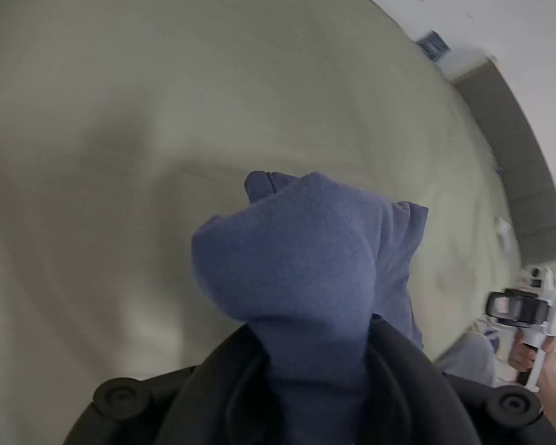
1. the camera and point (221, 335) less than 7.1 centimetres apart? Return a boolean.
false
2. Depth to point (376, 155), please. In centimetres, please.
26.6 centimetres.
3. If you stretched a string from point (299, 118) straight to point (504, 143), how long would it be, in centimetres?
Close to 132.0 centimetres.
